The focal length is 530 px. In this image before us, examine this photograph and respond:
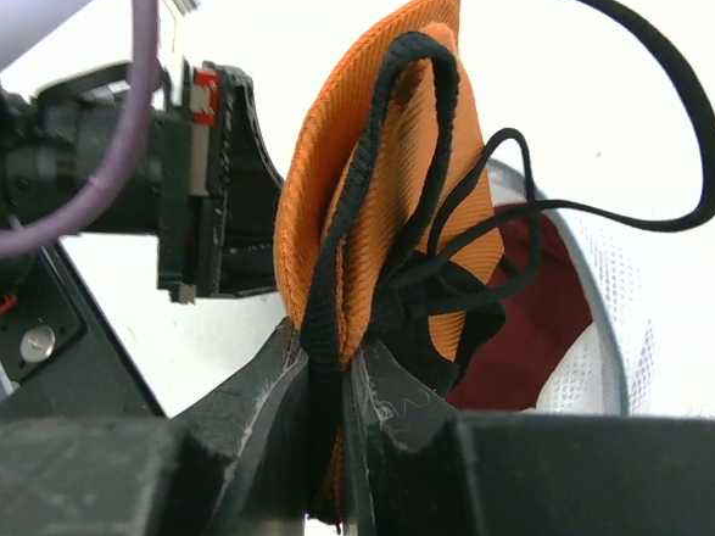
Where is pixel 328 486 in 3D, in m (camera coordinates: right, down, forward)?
(-0.006, 0.046, 0.111)

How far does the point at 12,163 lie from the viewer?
0.610 ft

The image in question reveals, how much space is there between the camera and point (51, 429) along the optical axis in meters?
0.033

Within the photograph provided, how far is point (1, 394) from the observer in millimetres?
402

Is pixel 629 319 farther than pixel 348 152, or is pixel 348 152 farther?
pixel 629 319

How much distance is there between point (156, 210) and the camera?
0.213m

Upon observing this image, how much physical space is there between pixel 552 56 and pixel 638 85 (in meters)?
0.068

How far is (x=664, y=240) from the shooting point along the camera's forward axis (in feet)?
1.151

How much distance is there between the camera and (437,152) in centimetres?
14.5

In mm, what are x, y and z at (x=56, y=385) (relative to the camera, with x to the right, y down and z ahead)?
(-231, 90, 395)

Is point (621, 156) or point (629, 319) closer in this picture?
point (629, 319)

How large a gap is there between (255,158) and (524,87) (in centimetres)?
27.7

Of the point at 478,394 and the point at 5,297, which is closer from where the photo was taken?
the point at 478,394

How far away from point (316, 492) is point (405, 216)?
2.88 inches

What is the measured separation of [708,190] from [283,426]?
0.370m

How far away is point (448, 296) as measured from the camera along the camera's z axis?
16.7cm

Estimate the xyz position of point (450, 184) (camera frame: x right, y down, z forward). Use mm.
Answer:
(28, -26, 164)

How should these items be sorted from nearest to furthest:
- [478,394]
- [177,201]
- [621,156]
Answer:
1. [177,201]
2. [478,394]
3. [621,156]

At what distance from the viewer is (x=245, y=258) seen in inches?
9.65

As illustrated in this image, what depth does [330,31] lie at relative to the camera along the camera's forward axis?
483 millimetres

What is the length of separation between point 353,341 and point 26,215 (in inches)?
6.07

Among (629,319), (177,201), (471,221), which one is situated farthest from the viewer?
(629,319)

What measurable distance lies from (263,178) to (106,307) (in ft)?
0.831
